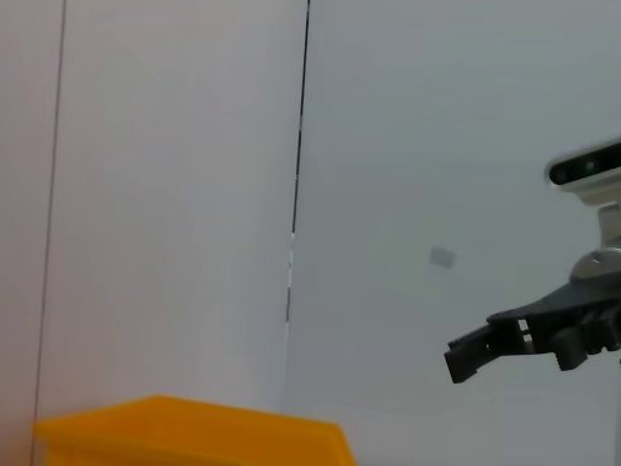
<question>distance from camera to the spot at pixel x=551, y=35? Report lengths in m. No need to be exact.</question>
<answer>Looks like 0.87 m.</answer>
<question>Depth-wise, which is further back, the spot at pixel x=356, y=115 or the spot at pixel x=231, y=449?</question>
<answer>I'd go with the spot at pixel x=356, y=115.</answer>
<question>From this vantage point, how far off is the spot at pixel x=500, y=61? Report lengths in m. No need to be exact.</question>
<answer>Somewhere near 0.89 m.</answer>
<question>Checking: how far is the spot at pixel x=239, y=50 from my camera right now? Report lengths in m. No need to be exact.</question>
<answer>Close to 0.85 m.</answer>
<question>Work out how far the spot at pixel x=567, y=49 is from the camera's viewpoint. Report lengths in m. No need to be exact.</question>
<answer>The camera is 0.86 m from the spot at pixel x=567, y=49.</answer>
